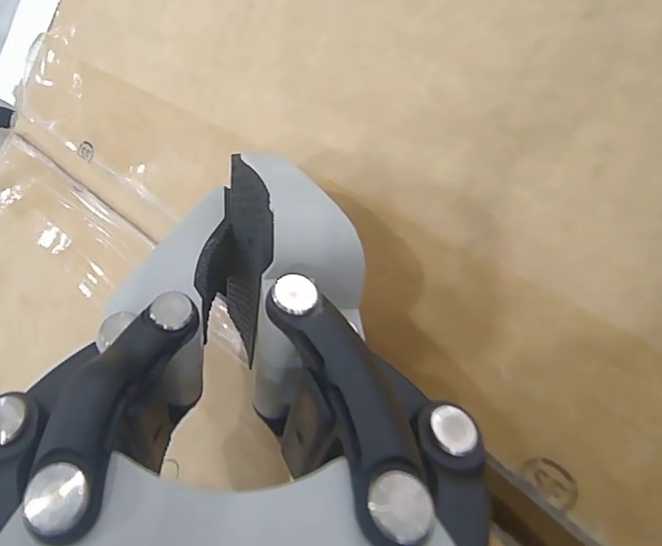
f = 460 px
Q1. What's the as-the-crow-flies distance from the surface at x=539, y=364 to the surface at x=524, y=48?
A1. 9.9 centimetres.

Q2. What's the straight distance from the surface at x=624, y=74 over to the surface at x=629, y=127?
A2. 2.1 centimetres.

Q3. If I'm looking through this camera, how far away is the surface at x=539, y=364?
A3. 14.0 centimetres.

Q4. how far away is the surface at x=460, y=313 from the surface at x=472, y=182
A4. 4.1 centimetres.

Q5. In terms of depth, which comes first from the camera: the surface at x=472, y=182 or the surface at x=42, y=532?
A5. The surface at x=42, y=532.

